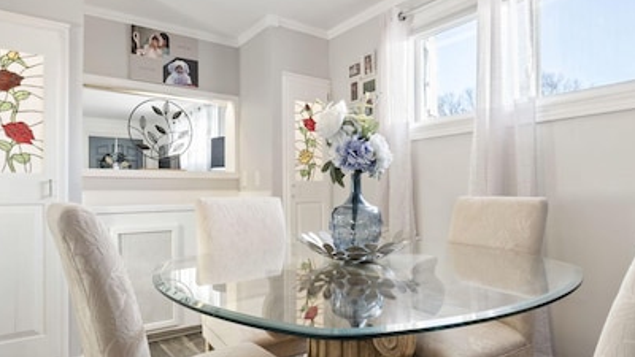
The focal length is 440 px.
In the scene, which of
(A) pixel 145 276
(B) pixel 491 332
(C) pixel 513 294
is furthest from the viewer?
(A) pixel 145 276

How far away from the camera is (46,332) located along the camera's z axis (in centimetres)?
255

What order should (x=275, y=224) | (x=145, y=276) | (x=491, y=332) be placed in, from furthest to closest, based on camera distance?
(x=145, y=276), (x=275, y=224), (x=491, y=332)

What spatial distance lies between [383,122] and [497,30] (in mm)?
1029

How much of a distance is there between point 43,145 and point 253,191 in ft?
5.28

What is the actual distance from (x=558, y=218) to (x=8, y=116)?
305 cm

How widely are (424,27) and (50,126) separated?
2.46 meters

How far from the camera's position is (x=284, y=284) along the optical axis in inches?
54.9

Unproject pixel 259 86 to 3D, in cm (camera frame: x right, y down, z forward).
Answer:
(-48, -77, 381)

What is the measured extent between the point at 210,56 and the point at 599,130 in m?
3.09

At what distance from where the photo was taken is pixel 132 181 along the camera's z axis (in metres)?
3.55

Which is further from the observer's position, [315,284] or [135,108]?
[135,108]

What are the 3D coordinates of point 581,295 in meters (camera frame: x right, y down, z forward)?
(1.35, 0.60, 2.13)

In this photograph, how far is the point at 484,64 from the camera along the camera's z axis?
8.25ft

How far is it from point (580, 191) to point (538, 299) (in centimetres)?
134

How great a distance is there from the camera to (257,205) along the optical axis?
93.7 inches

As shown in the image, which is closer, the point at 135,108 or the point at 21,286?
the point at 21,286

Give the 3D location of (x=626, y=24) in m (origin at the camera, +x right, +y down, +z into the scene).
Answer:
(1.51, -0.75, 2.13)

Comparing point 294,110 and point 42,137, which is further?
point 294,110

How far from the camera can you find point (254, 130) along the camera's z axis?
12.7 ft

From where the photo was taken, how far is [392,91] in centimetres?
320

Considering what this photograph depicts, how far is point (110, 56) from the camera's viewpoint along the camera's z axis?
11.6 ft

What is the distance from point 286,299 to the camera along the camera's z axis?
121 cm
